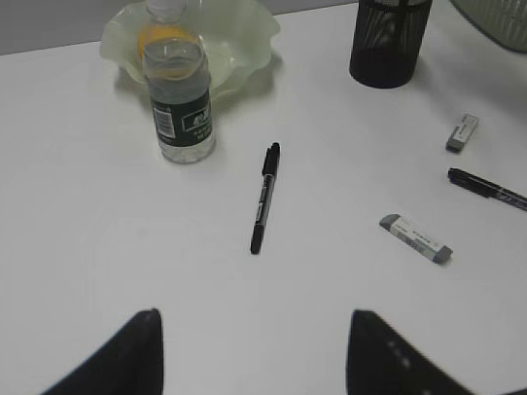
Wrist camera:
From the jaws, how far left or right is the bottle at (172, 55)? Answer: Looks like 2.6 in to the left.
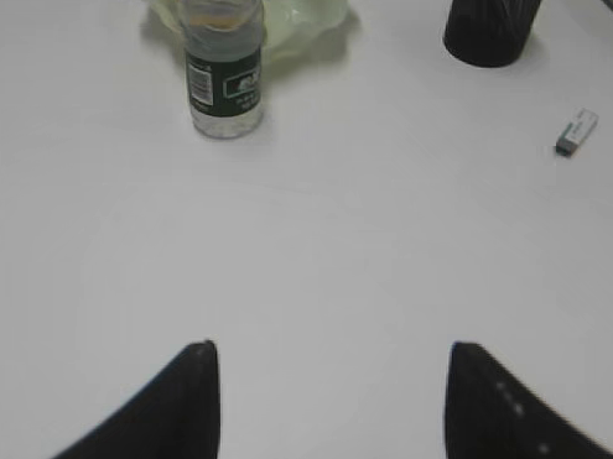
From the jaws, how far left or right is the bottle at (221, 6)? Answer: Looks like 2.8 in to the left.
